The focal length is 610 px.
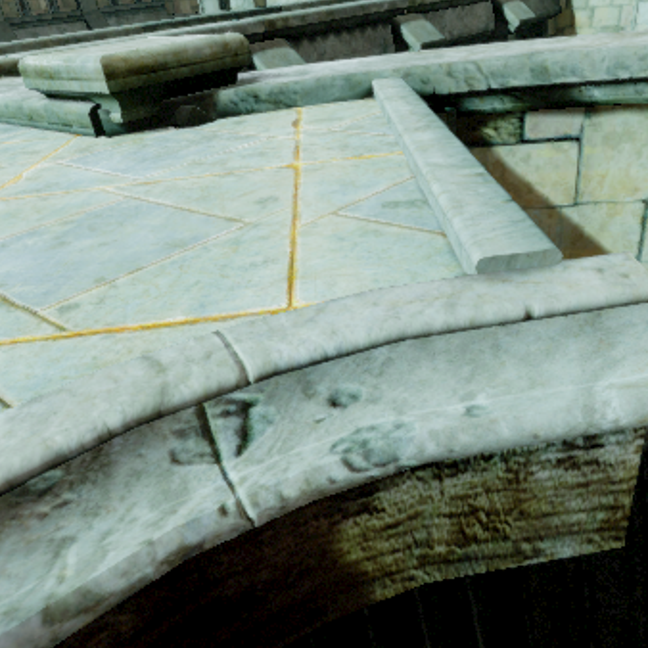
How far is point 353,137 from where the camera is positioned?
274cm

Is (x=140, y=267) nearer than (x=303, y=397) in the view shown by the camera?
No

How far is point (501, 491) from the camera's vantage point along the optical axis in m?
1.25

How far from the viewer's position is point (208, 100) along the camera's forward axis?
3467 mm

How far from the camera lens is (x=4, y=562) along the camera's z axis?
0.91 metres

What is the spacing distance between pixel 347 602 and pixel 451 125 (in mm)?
2897

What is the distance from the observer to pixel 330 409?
112cm

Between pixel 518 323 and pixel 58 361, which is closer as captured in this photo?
pixel 518 323

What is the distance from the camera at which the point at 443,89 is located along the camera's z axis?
3547 millimetres

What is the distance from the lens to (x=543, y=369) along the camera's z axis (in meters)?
1.16

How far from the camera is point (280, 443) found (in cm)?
109

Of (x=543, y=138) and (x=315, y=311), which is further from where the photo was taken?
(x=543, y=138)

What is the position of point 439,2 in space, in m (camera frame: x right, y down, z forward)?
(2.10, -5.68, 11.15)

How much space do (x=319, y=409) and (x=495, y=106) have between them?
3.06 metres

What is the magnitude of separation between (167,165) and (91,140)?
95 cm

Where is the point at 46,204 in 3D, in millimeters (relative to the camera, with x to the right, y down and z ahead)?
(-1008, -431, 2341)

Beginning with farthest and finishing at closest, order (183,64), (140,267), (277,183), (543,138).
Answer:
(543,138) → (183,64) → (277,183) → (140,267)

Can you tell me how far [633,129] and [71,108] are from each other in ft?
10.5

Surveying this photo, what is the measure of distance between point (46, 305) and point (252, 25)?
26.3ft

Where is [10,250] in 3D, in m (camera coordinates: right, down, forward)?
(-0.94, -0.22, 1.92)

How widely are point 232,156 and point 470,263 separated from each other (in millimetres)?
1615

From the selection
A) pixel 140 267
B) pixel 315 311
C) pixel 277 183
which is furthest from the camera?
pixel 277 183

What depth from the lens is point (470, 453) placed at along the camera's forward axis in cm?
113
